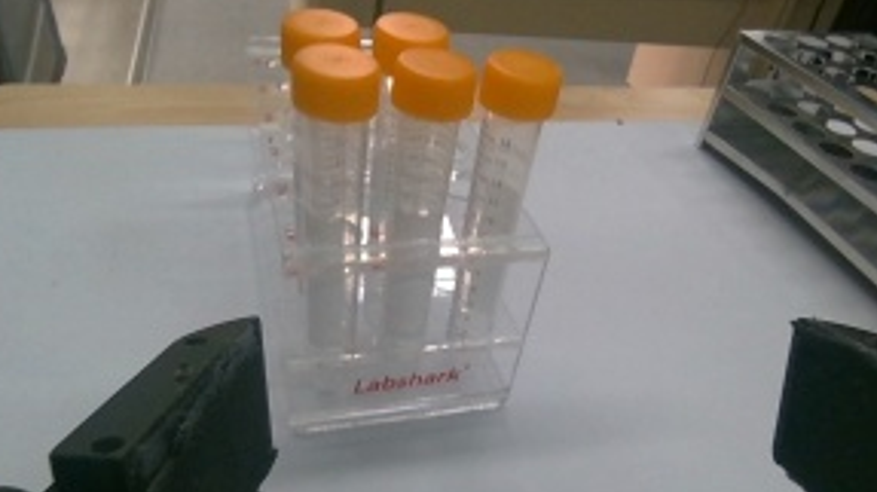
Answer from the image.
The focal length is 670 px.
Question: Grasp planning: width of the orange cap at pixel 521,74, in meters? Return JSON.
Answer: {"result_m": 0.019}

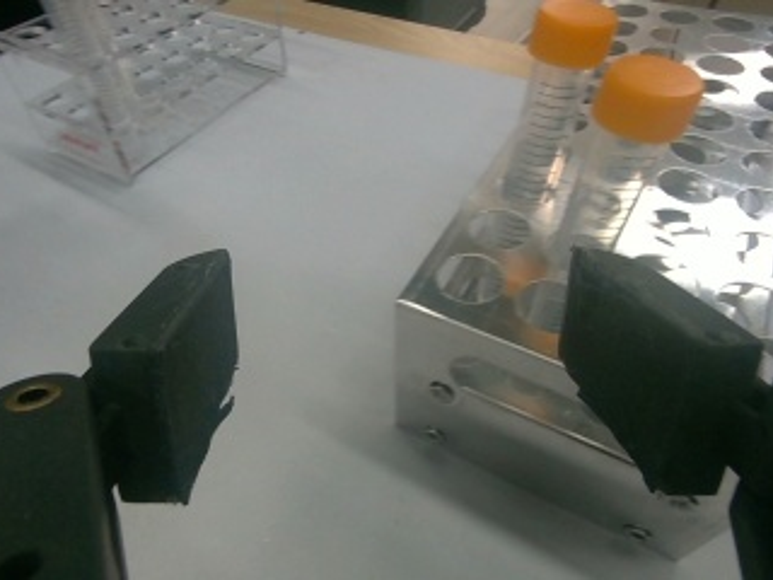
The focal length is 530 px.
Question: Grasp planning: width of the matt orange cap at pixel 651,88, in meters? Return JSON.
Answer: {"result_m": 0.020}

